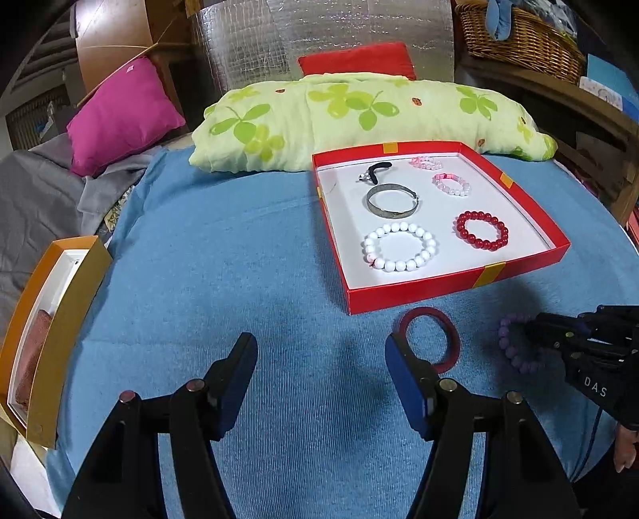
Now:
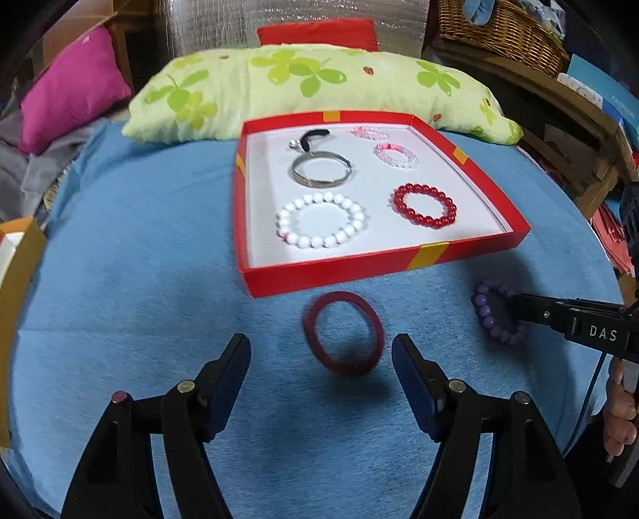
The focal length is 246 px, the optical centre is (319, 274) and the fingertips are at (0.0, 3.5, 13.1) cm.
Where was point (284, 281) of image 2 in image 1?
[378, 300]
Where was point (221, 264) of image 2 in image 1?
[314, 285]
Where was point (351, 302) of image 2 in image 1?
[432, 315]
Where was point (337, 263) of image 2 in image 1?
[419, 284]
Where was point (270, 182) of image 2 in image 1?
[348, 212]
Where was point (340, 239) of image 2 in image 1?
[418, 263]
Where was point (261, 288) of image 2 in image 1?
[358, 306]
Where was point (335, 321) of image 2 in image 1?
[420, 332]
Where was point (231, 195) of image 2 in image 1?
[312, 224]
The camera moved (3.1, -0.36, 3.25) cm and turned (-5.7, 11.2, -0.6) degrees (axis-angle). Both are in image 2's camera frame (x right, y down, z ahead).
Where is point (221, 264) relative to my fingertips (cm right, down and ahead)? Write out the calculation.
In image 1: (314, 285)
Lens distortion: too large to triangulate
Estimated depth ≈ 17.9 cm
Right of the camera ≈ -7.6 cm
Down from the camera ≈ -0.7 cm
From the fingertips = (right, down, depth) − fingertips = (-7.6, -0.7, 17.9) − (0.0, 3.5, 13.1) = (-7.6, -4.2, 4.8) cm
Between the fingers? no
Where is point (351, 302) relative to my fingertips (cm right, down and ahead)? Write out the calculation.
In image 1: (432, 315)
Lens distortion: too large to triangulate
Estimated depth ≈ 16.1 cm
Right of the camera = (x − centre x) × depth / focal length = (351 − 319) × 16.1 / 246 = 2.1 cm
Down from the camera = (y − centre y) × depth / focal length = (302 − 274) × 16.1 / 246 = 1.8 cm
From the fingertips = (right, down, depth) − fingertips = (2.1, 1.8, 16.1) − (0.0, 3.5, 13.1) = (2.1, -1.7, 3.0) cm
Between the fingers? no
